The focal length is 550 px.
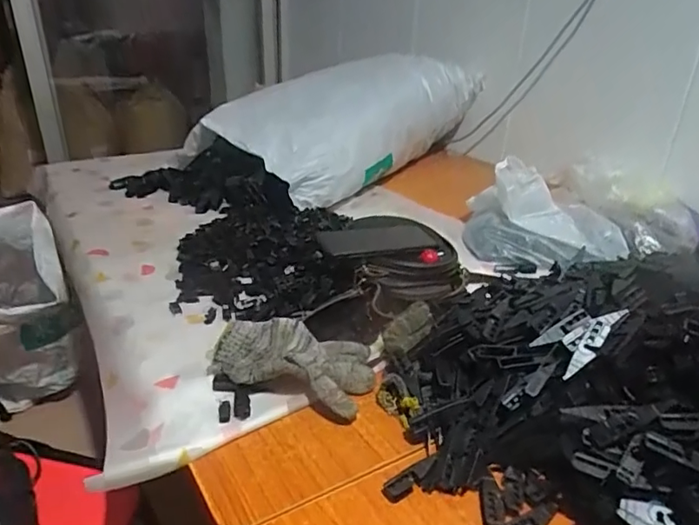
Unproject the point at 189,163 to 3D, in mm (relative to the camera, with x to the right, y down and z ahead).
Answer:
(-363, -224, 1235)

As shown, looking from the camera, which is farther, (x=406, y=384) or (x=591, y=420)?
(x=406, y=384)

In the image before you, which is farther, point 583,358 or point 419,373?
point 419,373

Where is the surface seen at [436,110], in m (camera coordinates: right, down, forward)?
(0.196, -0.343, 1.254)

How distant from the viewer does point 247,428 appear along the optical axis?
0.531 meters

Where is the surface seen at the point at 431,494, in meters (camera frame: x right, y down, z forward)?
(0.072, 0.203, 0.477)

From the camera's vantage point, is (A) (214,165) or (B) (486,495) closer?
(B) (486,495)

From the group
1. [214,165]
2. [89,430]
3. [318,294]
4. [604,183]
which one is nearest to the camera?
[318,294]

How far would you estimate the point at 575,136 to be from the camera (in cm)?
135.7

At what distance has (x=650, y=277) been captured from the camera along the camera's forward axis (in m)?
0.547

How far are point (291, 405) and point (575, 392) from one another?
0.274 metres

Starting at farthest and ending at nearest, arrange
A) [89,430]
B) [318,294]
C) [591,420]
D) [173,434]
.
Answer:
[89,430] > [318,294] > [173,434] > [591,420]

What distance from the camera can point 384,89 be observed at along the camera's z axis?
1.153 meters

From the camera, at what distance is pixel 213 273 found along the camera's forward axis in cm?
80.9

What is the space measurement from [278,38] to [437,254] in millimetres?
1668

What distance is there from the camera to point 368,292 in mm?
711

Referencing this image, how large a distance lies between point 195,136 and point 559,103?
83.6 centimetres

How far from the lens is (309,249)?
0.847 meters

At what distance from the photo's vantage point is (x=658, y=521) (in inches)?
16.00

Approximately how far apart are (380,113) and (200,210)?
17.08 inches

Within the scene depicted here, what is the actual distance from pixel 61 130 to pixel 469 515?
2.102 metres

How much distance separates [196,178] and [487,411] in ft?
2.549

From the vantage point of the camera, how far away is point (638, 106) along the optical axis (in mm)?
1297
